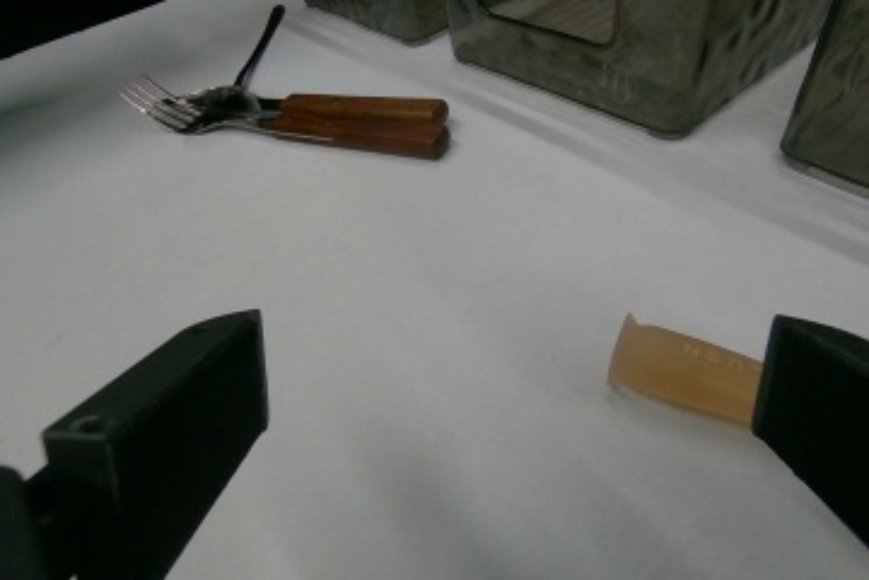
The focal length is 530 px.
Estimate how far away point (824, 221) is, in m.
0.18
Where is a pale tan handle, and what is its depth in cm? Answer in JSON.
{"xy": [674, 368], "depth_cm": 13.8}
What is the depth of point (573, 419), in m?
0.14
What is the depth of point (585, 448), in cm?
13.8
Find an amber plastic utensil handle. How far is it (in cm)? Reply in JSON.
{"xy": [416, 138], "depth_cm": 23.5}
